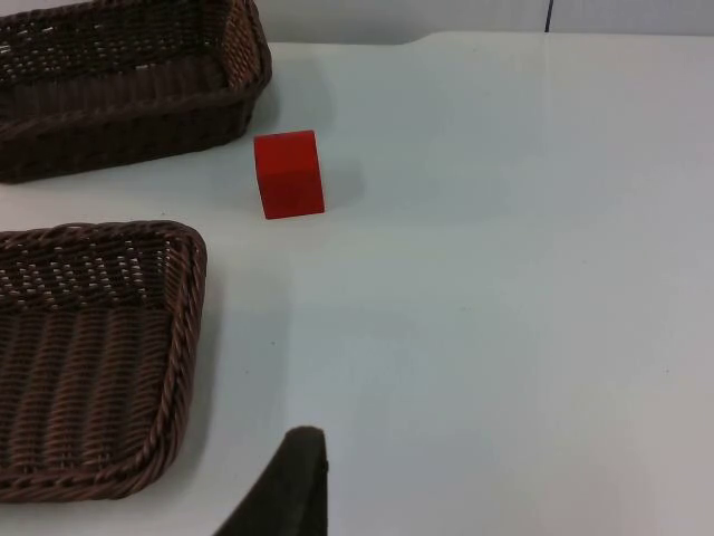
Quick one: depth of the spot at pixel column 312, row 182 (inches)? Digits only. 21.1
Depth estimate for the spot at pixel column 675, row 87, please. Use inches. Digits only. 25.3
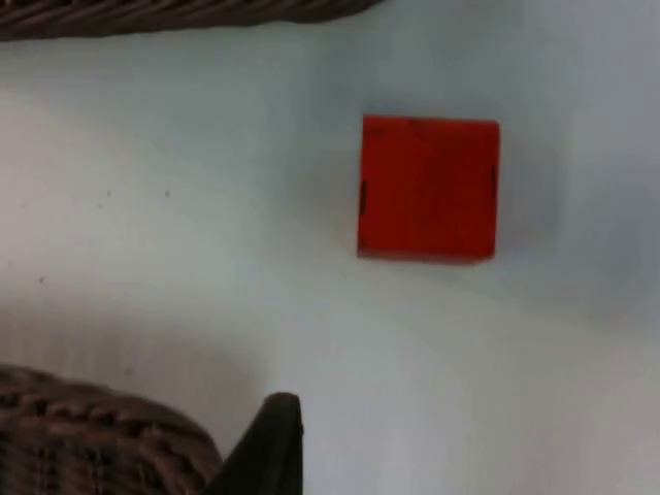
Quick one: depth of the spot at pixel column 569, row 419 (inches)? Digits only. 10.5
Depth estimate for the spot at pixel column 443, row 441, please. Use inches. Digits only. 10.6
